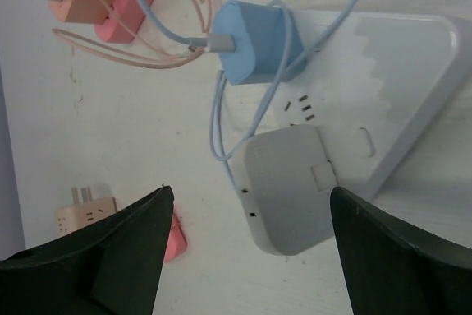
Where in the image can you see a light grey plug?

(289, 187)

Along the approach axis only, how far from the fingertips to the white triangular socket strip at (396, 77)?

about 4.6 cm

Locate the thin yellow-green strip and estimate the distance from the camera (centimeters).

not in the image

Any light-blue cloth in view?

no

how far is the blue plug away from the gripper tips

about 7.8 cm

